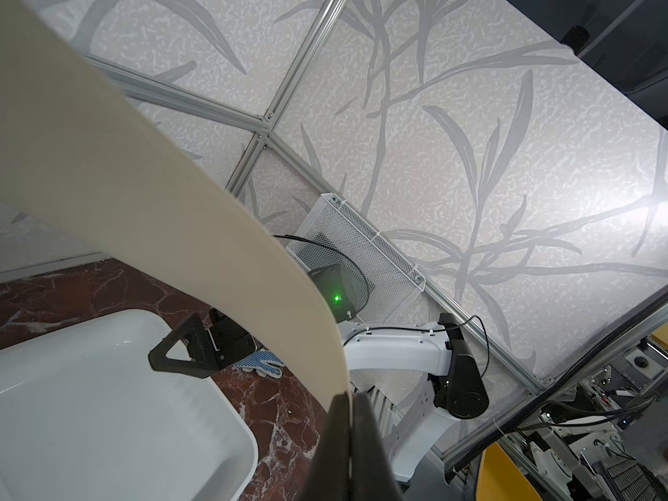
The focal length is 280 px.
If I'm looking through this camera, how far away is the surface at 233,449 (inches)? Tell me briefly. 19.6 inches or so.
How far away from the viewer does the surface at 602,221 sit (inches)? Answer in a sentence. It's about 24.1 inches away.
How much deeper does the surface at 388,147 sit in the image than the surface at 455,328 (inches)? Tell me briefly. 12.7 inches more distance.
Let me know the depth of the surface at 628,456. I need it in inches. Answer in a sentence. The depth is 25.6 inches.
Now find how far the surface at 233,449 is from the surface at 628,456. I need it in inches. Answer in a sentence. It's about 36.6 inches.
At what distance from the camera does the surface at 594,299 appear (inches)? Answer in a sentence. The camera is 25.5 inches from the surface at 594,299.
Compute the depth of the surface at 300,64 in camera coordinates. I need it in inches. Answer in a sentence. The camera is 30.2 inches from the surface at 300,64.
